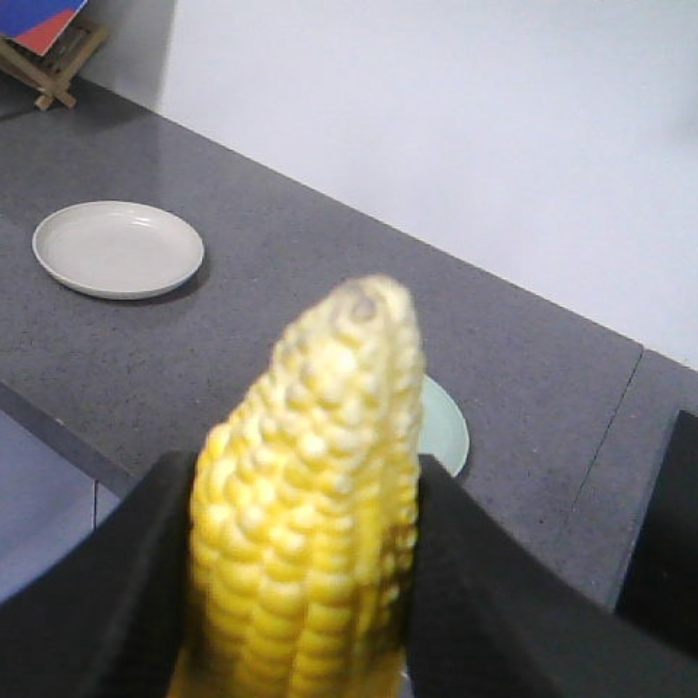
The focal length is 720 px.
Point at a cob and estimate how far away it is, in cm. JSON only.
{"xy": [306, 493], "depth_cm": 9.8}
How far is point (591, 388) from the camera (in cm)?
86.0
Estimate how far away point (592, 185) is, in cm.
90.8
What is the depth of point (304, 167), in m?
1.139
